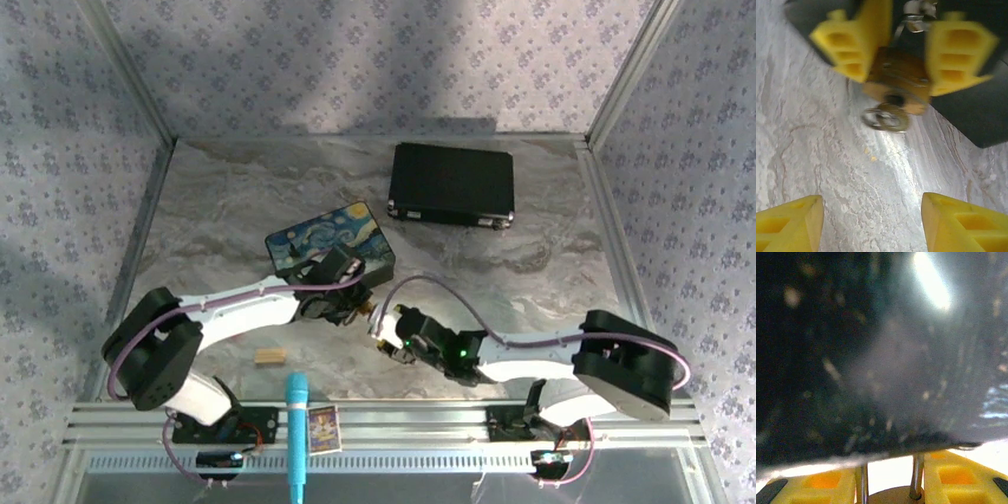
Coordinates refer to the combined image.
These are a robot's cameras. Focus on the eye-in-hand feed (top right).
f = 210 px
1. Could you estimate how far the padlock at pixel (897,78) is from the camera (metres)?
Roughly 0.088 metres.
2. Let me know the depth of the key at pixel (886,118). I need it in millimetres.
Somewhere near 84 millimetres.
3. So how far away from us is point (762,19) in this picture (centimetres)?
Depth: 14.9 centimetres.
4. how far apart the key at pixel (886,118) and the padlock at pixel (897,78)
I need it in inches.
~0.7 inches
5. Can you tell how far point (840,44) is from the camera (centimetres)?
Roughly 7.8 centimetres.
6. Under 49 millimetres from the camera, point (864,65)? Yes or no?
No
